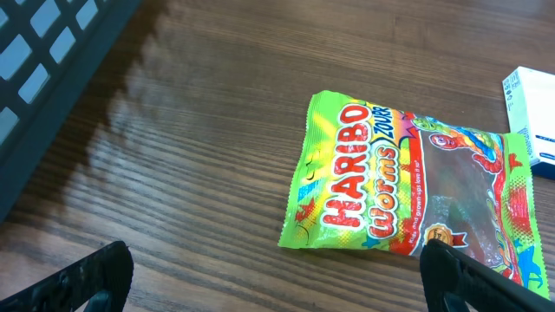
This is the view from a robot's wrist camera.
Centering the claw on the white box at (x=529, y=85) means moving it 23.2 cm to the right and 1.8 cm up.
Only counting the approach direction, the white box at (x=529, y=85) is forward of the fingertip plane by 19.0 cm.
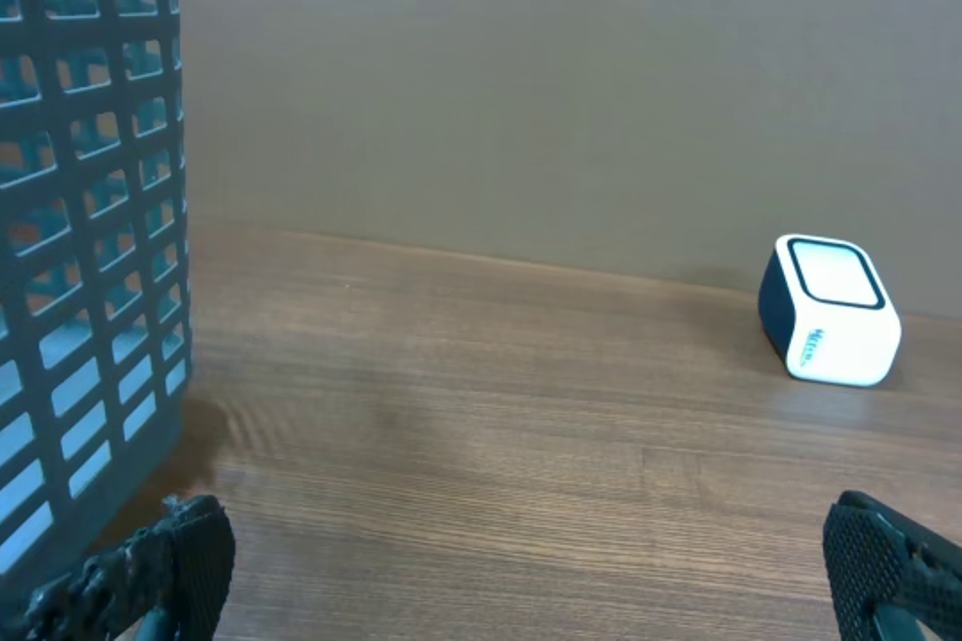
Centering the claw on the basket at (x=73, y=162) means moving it 16.5 cm to the left and 3.3 cm up.
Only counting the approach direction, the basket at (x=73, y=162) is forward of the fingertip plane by 13.9 cm.
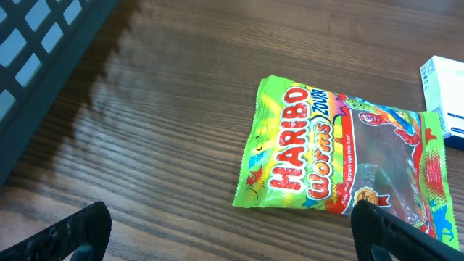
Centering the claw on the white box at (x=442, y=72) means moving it 23.2 cm to the right and 1.7 cm up.
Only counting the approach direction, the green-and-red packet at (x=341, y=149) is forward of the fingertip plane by 8.9 cm.
